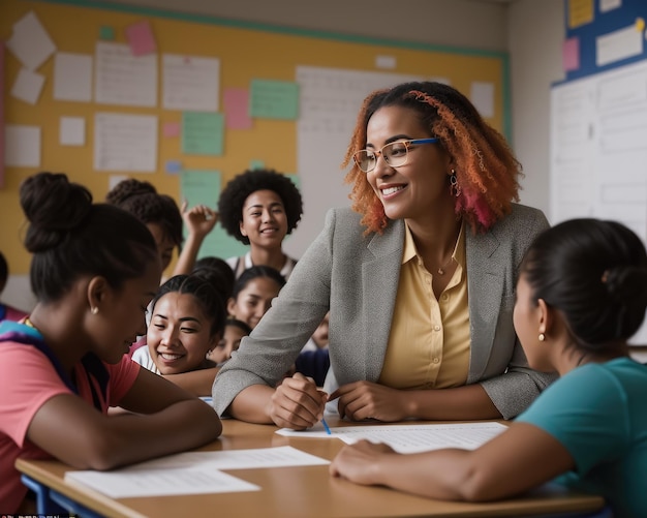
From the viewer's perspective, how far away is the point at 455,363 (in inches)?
75.5

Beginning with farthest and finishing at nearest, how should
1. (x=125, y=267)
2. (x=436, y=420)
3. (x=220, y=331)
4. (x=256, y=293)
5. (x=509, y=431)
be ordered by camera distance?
(x=256, y=293), (x=220, y=331), (x=436, y=420), (x=125, y=267), (x=509, y=431)

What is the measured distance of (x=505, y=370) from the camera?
1.97 m

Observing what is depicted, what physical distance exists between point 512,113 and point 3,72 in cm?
303

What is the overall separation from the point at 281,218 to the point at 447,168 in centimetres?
149

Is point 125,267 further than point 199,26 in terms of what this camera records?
No

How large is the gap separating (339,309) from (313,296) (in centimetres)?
6

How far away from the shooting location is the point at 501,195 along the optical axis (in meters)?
1.99

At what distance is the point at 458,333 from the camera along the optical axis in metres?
1.93

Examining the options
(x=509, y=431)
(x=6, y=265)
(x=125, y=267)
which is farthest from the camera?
(x=6, y=265)

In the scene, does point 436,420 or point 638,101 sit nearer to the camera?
point 436,420

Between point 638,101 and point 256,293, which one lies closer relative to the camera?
point 256,293

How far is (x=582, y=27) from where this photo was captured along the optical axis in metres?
4.89

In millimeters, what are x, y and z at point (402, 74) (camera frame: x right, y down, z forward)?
(478, -1112, 5367)

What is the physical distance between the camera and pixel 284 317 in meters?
1.92

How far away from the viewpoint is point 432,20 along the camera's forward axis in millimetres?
5398

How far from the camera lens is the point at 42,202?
4.69 ft

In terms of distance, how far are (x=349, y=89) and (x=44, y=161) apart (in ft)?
5.84

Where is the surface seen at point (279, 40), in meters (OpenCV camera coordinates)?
(-0.25, -1.23, 5.01)

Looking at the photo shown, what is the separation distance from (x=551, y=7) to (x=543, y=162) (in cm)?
90

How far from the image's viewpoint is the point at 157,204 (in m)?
3.22

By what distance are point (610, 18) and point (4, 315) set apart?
132 inches

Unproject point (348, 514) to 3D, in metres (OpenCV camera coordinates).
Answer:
(0.03, 0.32, 1.10)
